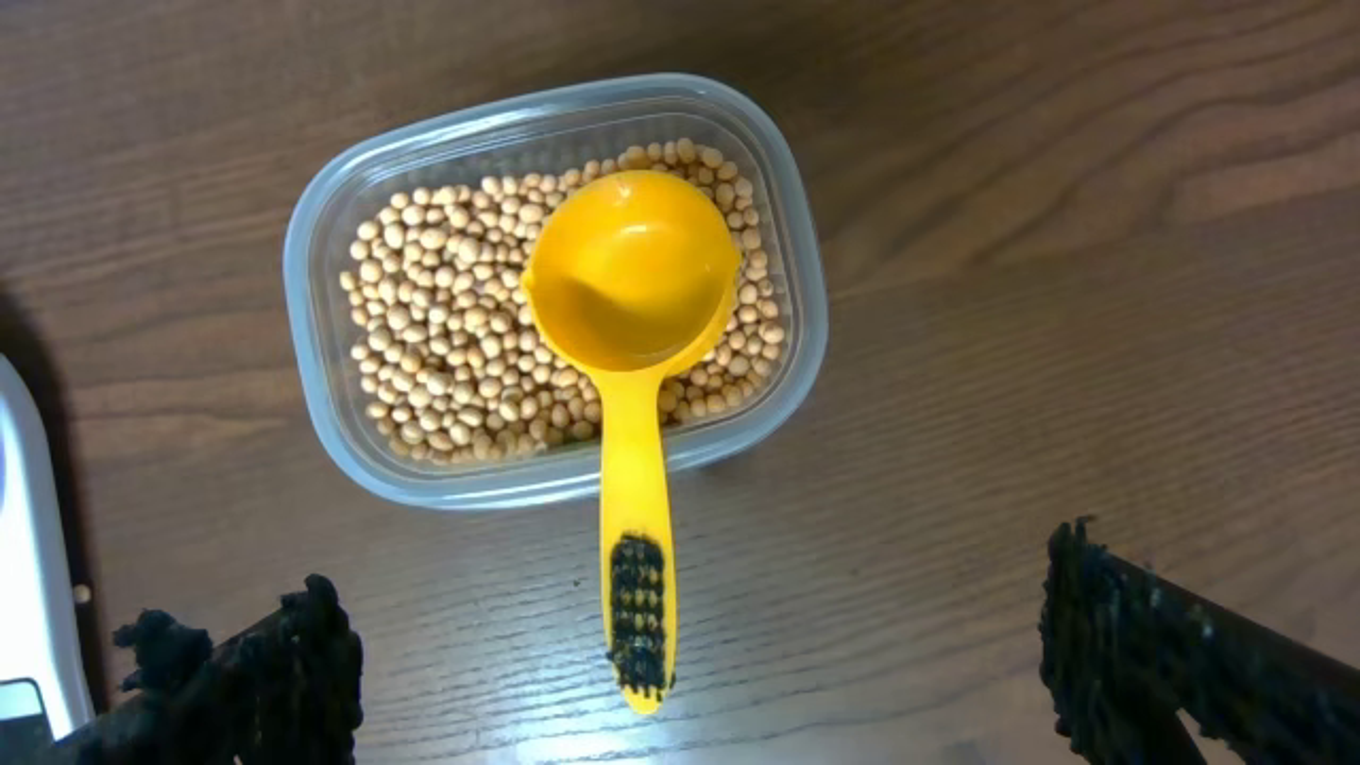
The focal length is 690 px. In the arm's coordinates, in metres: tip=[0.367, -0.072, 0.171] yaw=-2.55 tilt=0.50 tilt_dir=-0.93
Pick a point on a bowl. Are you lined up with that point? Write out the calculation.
Bowl: at (555, 128)
Where the gripper would land: (689, 496)
Offset right in the image ≈ -0.042 m
Offset up in the image ≈ 0.121 m
Image right, in the arm's axes = (cos(yaw), sin(yaw)) = (cos(-2.55), sin(-2.55)) = (-0.830, -0.558)
Image up, in the arm's axes = (-sin(yaw), cos(yaw)) = (0.558, -0.830)
Move = offset right × image right + offset up × image up = -0.042 × (-0.830, -0.558) + 0.121 × (0.558, -0.830) = (0.102, -0.077) m
Goal = tip + move = (0.367, -0.072) + (0.102, -0.077) = (0.469, -0.149) m
Distance to move = √(0.102² + (-0.077)²) = 0.128 m
Lined up (within 0.02 m)? 0.128 ≥ 0.02, so no
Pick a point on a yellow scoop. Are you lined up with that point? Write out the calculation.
Yellow scoop: at (630, 275)
Where the gripper would land: (689, 496)
Offset right in the image ≈ -0.019 m
Offset up in the image ≈ 0.077 m
Image right, in the arm's axes = (cos(yaw), sin(yaw)) = (cos(-2.55), sin(-2.55)) = (-0.830, -0.558)
Image up, in the arm's axes = (-sin(yaw), cos(yaw)) = (0.558, -0.830)
Move = offset right × image right + offset up × image up = -0.019 × (-0.830, -0.558) + 0.077 × (0.558, -0.830) = (0.059, -0.053) m
Goal = tip + move = (0.367, -0.072) + (0.059, -0.053) = (0.426, -0.125) m
Distance to move = √(0.059² + (-0.053)²) = 0.079 m
Lined up (within 0.02 m)? 0.079 ≥ 0.02, so no
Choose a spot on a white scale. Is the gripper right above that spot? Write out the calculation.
White scale: at (45, 693)
Where the gripper would land: (689, 496)
Offset right in the image ≈ -0.249 m
Offset up in the image ≈ -0.076 m
Image right, in the arm's axes = (cos(yaw), sin(yaw)) = (cos(-2.55), sin(-2.55)) = (-0.830, -0.558)
Image up, in the arm's axes = (-sin(yaw), cos(yaw)) = (0.558, -0.830)
Move = offset right × image right + offset up × image up = -0.249 × (-0.830, -0.558) + (-0.076) × (0.558, -0.830) = (0.164, 0.202) m
Goal = tip + move = (0.367, -0.072) + (0.164, 0.202) = (0.531, 0.130) m
Distance to move = √(0.164² + 0.202²) = 0.260 m
Lined up (within 0.02 m)? 0.260 ≥ 0.02, so no
